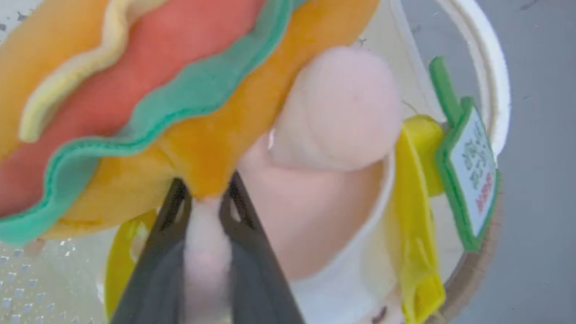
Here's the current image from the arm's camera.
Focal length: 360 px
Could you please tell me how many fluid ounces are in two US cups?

Two US cups contain 16 US fluid ounces.

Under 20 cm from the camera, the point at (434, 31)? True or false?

false

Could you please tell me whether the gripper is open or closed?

It looks mostly closed.

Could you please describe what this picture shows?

A dark gripper is over a pale container of colourful soft toys, with a hot-dog-shaped plush in front and a green-edged tag with a printed code on the right.

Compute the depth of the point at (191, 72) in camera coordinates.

7.4 cm

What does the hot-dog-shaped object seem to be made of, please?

It seems to be made of soft plush fabric.

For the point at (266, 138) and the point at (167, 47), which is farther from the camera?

the point at (266, 138)

